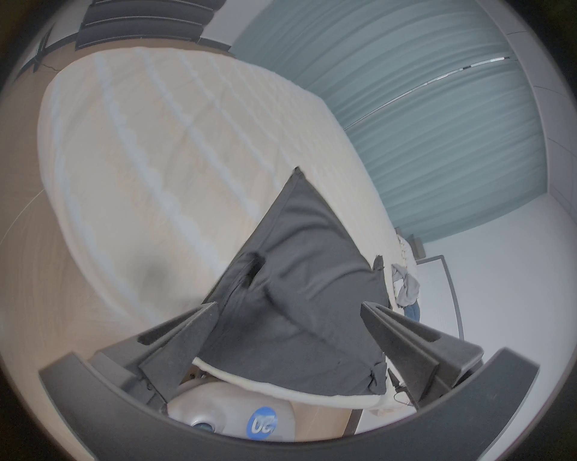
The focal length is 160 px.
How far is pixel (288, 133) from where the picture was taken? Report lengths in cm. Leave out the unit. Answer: 33.3
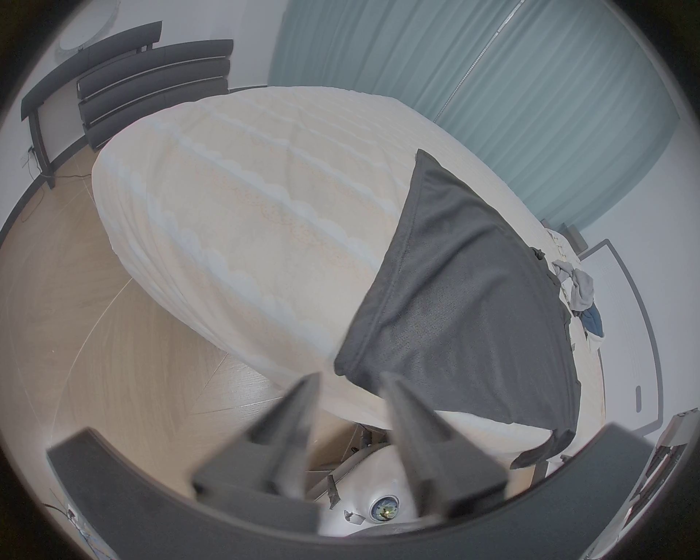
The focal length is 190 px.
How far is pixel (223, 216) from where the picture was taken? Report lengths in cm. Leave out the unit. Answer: 12.3
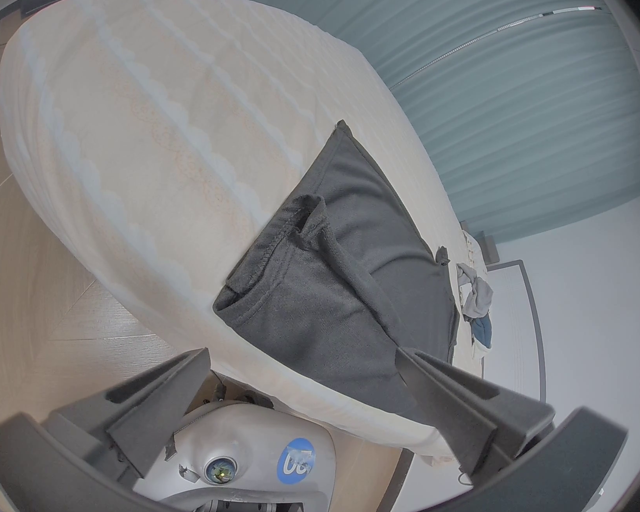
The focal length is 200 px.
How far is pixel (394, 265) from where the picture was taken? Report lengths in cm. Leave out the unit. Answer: 28.5
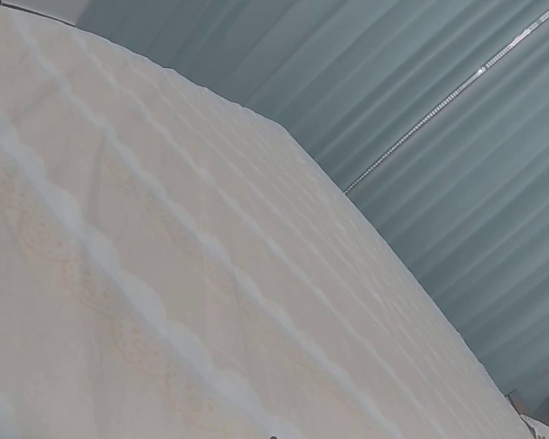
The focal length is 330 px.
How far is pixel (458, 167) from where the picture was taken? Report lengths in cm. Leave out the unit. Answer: 122.0
